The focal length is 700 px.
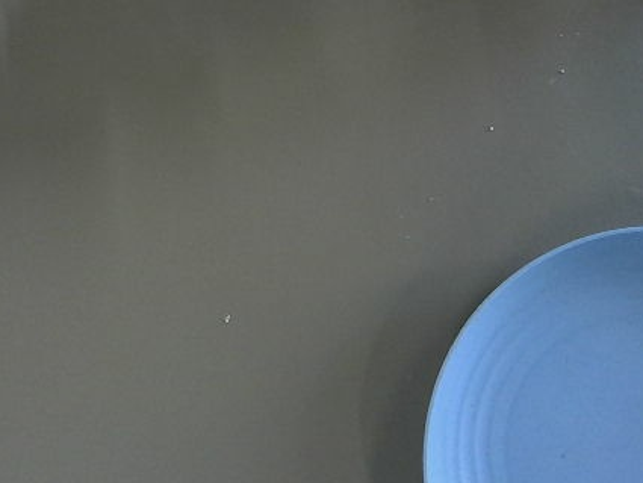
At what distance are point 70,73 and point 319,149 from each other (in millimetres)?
142

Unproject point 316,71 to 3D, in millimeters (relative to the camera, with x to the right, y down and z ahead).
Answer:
(-2, -91, 375)

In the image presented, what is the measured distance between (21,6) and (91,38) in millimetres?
43

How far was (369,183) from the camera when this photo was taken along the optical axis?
0.374 m

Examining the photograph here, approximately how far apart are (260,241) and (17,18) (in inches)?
7.17

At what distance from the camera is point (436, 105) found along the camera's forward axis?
0.376 meters

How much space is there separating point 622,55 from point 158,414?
1.015ft

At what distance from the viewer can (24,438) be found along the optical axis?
0.364 metres

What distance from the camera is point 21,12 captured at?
1.218ft

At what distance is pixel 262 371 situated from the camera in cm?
36.9

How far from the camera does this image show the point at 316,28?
0.375 meters

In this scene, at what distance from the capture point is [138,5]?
1.224 ft

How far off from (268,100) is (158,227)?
0.090 metres

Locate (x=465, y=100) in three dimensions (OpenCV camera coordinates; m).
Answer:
(0.076, -0.075, 0.376)

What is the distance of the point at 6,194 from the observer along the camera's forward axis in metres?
0.368

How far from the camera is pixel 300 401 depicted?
369mm

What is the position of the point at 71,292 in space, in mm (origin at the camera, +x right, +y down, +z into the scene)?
(-132, 27, 367)

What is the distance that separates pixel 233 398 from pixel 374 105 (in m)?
0.171
